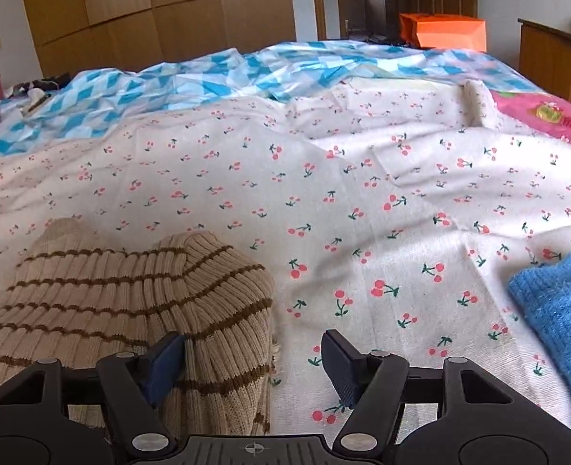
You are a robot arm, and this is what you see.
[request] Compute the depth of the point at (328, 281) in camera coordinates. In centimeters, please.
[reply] 23.9 centimeters.
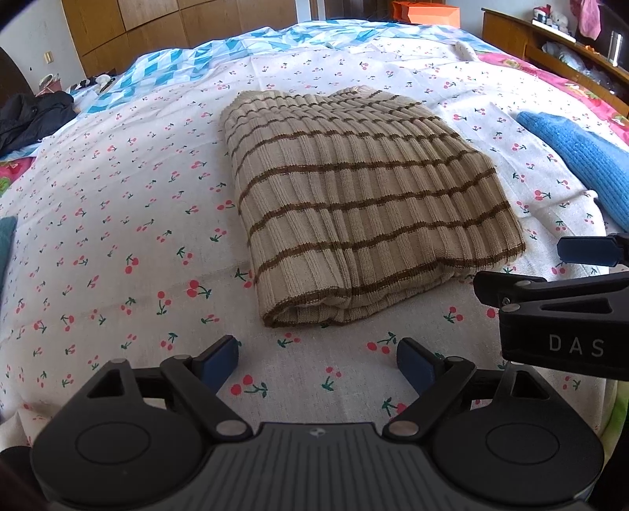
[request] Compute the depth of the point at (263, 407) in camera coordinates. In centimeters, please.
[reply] 13.5 centimeters.
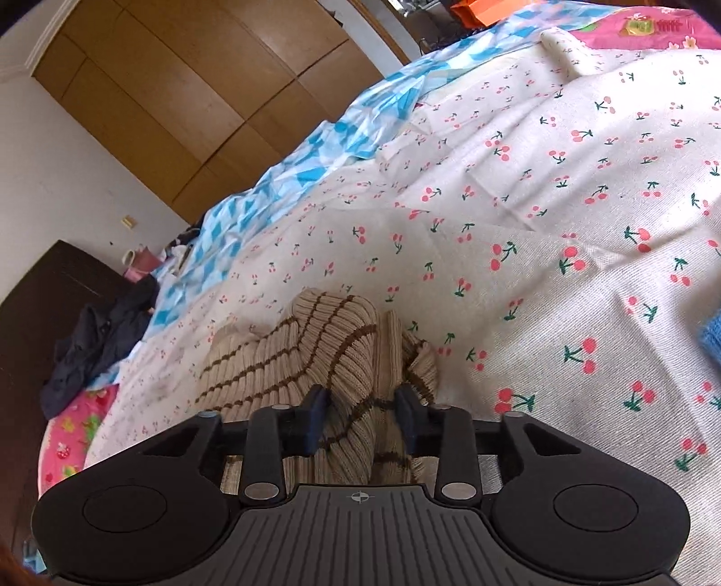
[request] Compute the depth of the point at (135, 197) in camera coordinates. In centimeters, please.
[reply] 180.6 centimeters.
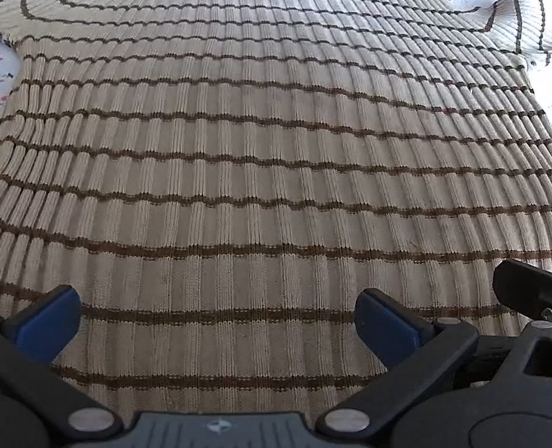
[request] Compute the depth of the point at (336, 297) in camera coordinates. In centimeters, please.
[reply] 17.2 centimeters.
